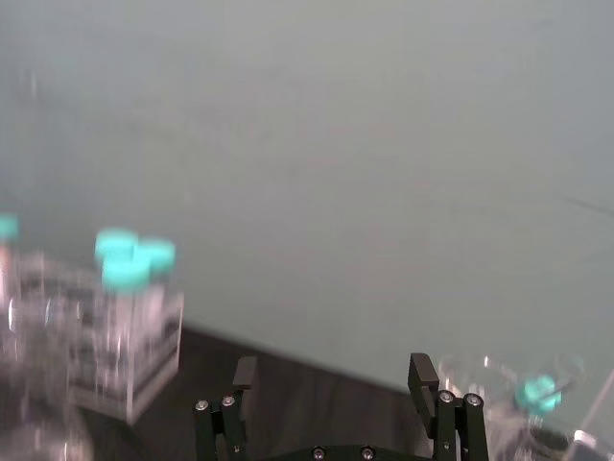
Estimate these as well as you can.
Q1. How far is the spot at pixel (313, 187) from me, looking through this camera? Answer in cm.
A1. approximately 64.5 cm

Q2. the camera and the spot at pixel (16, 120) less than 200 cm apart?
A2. yep

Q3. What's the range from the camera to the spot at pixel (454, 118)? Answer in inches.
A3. approximately 22.7 in

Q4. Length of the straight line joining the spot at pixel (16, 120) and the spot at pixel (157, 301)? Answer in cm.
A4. approximately 64.8 cm

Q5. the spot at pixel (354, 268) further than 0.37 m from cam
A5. yep

